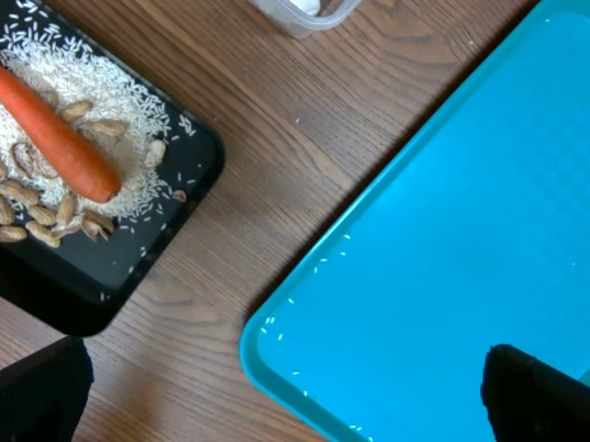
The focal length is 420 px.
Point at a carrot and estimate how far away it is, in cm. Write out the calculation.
Position in the image: (84, 168)
Opposite edges: (28, 135), (52, 110)
Size in pixels = sqrt((52 - 28)^2 + (135 - 110)^2) = 35 px
Physical size: about 2.3 cm
Distance from the camera = focal length * physical size / size in pixels = 420 * 2.3 / 35 = 27.6 cm
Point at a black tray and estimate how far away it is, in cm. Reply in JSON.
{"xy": [70, 283], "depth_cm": 32.8}
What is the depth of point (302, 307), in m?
0.349
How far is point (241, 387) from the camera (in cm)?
36.5
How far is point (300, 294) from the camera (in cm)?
34.7
